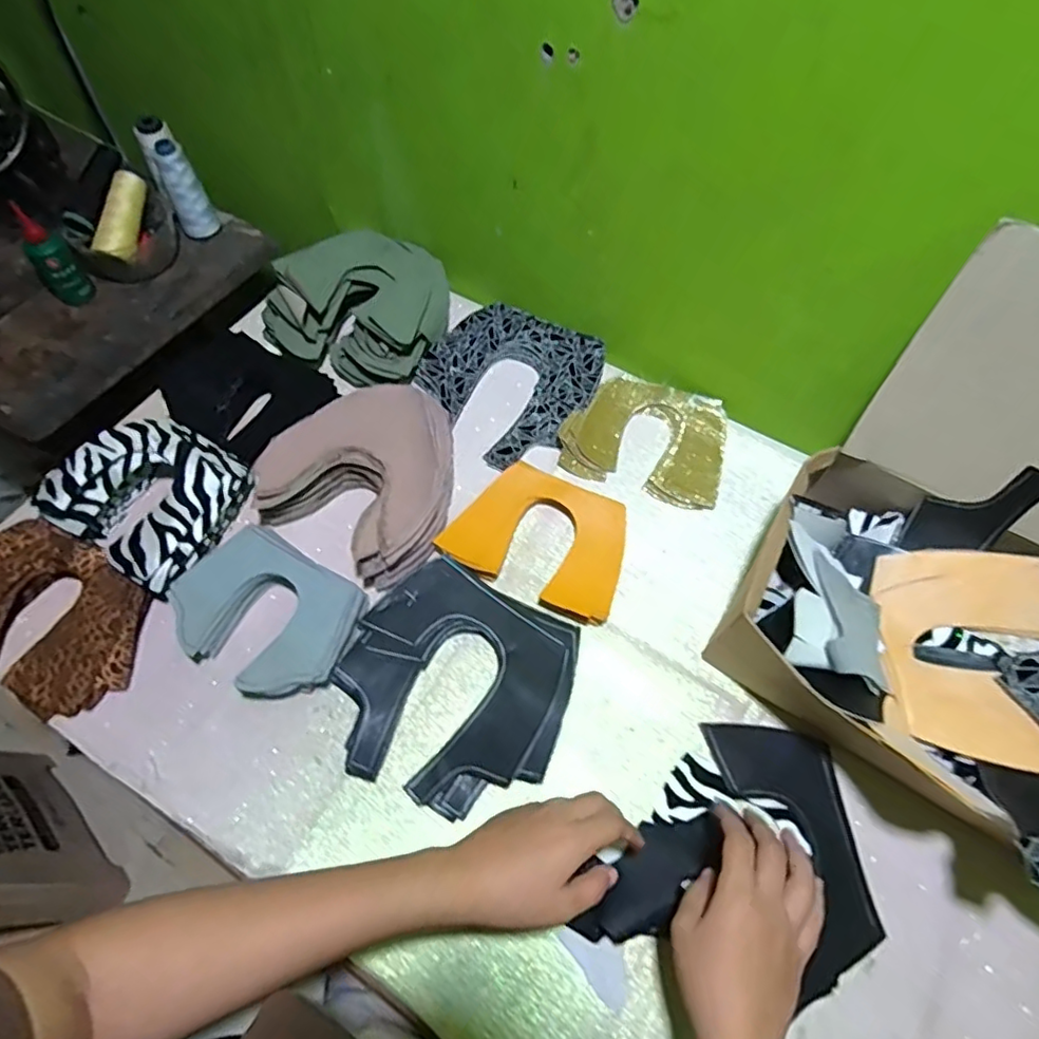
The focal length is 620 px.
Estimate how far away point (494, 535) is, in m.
0.581
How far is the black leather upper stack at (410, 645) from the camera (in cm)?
53.5
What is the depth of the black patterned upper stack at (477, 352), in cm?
69.3
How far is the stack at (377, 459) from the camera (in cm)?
61.2
